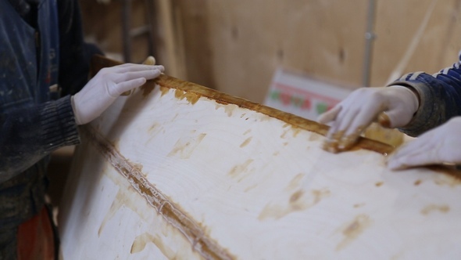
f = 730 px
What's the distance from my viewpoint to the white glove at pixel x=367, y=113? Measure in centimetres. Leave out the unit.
121.8

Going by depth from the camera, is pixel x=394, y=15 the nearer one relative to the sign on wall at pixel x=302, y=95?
Yes

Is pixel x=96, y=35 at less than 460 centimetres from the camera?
Yes

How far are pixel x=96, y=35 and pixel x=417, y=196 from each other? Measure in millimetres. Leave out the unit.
2017

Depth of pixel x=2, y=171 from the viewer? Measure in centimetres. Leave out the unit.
140.6

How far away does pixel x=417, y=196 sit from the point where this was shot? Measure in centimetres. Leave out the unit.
111.5

